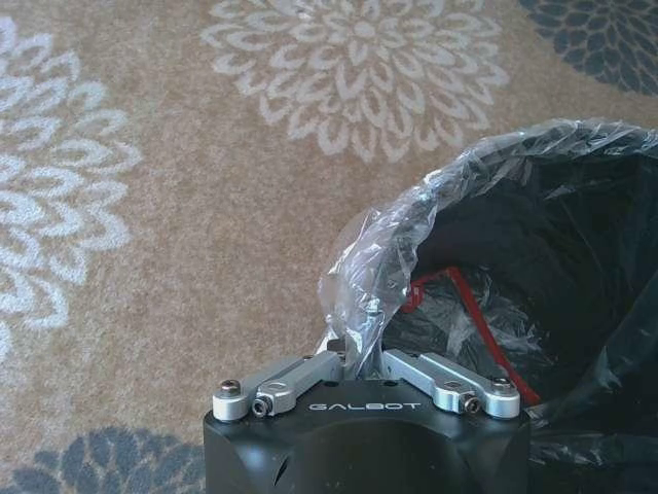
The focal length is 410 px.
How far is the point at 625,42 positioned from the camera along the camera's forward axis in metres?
0.69

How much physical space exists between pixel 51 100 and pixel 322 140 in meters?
0.32

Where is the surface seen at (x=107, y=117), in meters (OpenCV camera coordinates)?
(-0.264, -0.160, 0.476)

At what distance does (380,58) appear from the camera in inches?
22.89

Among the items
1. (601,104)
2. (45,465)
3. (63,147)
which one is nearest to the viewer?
(45,465)

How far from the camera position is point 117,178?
0.46m

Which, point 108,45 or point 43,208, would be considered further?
point 108,45

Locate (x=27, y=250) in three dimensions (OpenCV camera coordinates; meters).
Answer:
(-0.313, -0.002, 0.414)

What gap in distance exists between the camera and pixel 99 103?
0.48 m

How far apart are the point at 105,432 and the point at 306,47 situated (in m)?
0.52

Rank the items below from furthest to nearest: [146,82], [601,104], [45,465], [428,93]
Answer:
[601,104] → [428,93] → [146,82] → [45,465]

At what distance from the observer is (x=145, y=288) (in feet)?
1.39

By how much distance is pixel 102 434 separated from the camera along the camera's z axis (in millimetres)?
377

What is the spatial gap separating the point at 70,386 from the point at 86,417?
0.110ft

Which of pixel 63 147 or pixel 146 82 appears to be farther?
pixel 146 82

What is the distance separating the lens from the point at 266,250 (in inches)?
18.18

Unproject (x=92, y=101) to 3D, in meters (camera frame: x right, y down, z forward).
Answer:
(-0.285, -0.180, 0.478)

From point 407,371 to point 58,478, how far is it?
37.5cm

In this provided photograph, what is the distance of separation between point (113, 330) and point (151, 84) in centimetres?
30.2

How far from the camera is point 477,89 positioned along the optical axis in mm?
597

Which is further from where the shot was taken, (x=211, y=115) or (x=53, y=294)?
(x=211, y=115)

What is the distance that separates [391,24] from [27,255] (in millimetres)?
565

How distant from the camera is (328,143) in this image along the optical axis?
20.48 inches
